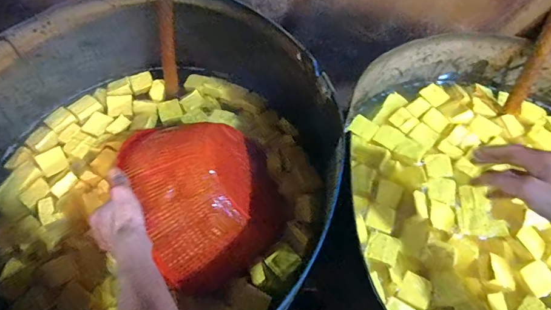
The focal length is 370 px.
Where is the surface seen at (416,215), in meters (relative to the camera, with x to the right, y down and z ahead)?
(0.226, 0.097, 0.607)

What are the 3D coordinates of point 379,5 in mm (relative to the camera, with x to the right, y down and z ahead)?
(315, -454, 1137)

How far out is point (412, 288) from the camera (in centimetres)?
55.8

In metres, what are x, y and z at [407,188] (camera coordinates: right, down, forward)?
(0.223, 0.057, 0.640)

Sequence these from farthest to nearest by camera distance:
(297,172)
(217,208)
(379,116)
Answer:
(379,116), (297,172), (217,208)

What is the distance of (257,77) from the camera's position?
734 millimetres

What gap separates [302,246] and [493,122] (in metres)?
0.43

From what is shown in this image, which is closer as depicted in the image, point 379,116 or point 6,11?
point 379,116

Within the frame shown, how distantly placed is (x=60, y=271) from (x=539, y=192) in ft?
2.11

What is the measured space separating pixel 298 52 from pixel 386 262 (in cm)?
34.8

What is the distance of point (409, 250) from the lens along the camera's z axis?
583mm

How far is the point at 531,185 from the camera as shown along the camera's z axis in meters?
0.41

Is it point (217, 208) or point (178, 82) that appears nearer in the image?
point (217, 208)

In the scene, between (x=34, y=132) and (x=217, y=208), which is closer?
(x=217, y=208)

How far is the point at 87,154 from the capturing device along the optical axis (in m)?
0.67

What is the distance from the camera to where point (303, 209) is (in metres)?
0.62

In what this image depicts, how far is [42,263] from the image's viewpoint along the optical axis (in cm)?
56.5

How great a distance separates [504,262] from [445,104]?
0.30 meters

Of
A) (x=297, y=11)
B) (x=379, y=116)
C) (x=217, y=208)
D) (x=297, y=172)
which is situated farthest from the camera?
(x=297, y=11)

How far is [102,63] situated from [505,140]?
0.78 metres

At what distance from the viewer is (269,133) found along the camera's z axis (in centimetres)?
70.0

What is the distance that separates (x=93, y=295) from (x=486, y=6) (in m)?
1.26

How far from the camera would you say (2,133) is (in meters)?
0.64
